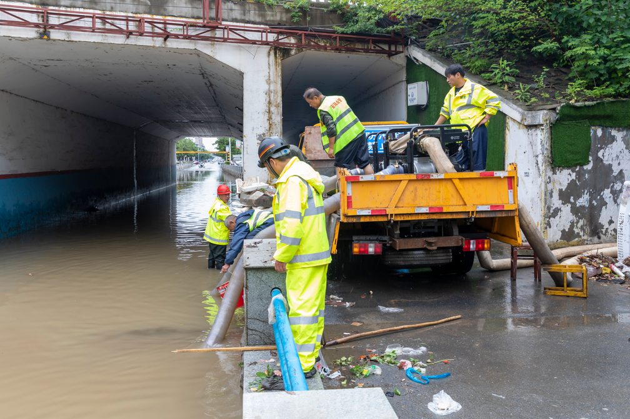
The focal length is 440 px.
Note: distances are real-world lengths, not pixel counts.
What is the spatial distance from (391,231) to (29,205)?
11641 millimetres

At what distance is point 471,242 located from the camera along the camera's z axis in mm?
5785

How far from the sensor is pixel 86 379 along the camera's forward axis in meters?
3.91

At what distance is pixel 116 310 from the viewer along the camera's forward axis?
574 centimetres

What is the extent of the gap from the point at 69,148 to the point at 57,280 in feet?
33.4

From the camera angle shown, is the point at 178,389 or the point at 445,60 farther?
the point at 445,60

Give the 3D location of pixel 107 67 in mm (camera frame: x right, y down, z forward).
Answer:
(-5657, -3879, 12031)

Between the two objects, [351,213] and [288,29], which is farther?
[288,29]

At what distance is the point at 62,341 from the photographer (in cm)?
475

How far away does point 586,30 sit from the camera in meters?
9.68

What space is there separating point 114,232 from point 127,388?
9409 mm

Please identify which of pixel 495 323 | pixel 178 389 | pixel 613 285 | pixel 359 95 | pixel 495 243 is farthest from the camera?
pixel 359 95

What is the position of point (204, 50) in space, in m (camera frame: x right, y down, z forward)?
(-2.67, -3.84, 10.66)

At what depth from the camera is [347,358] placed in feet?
12.8

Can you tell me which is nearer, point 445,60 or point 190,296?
point 190,296

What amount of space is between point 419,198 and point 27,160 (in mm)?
12100

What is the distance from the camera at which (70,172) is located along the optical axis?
15.9 metres

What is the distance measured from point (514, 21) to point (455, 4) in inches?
56.9

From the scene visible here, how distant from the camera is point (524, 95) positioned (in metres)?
8.88

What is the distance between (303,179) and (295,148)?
2.10 metres

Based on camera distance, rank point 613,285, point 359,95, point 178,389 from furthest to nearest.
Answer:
1. point 359,95
2. point 613,285
3. point 178,389

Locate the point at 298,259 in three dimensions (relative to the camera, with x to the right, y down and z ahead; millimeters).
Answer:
(-124, 376, 3322)

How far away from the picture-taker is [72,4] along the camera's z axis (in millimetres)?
9992
